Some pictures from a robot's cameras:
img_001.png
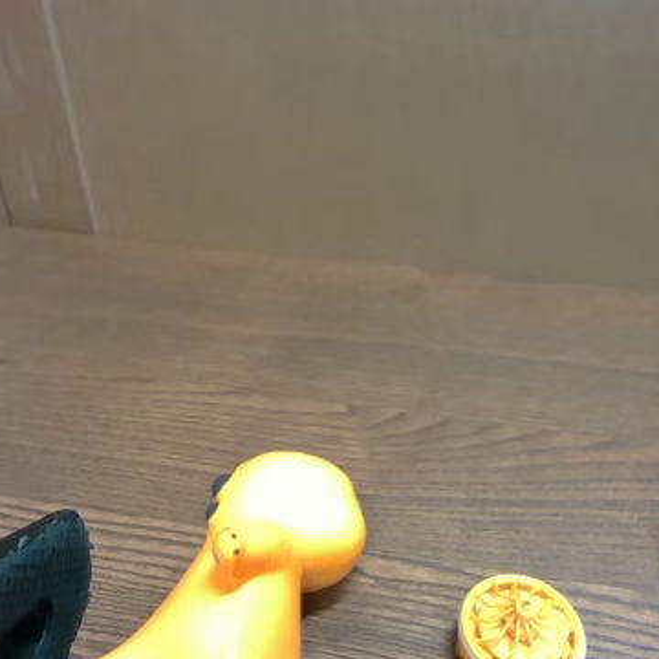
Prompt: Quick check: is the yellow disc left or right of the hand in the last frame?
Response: right

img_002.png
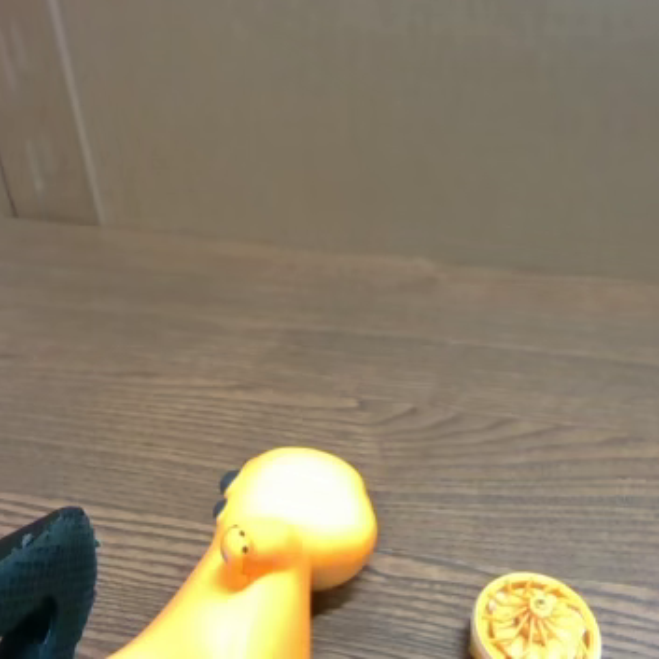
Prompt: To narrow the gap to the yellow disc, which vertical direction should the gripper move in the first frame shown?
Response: down

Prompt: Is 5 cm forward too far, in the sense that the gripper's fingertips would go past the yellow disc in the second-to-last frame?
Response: nope

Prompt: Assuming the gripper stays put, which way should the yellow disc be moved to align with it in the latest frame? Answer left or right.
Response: left

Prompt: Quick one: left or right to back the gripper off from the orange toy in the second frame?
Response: right

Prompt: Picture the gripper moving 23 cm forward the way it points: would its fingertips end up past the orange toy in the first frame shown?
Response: yep

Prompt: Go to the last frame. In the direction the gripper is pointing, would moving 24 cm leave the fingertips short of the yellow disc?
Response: nope

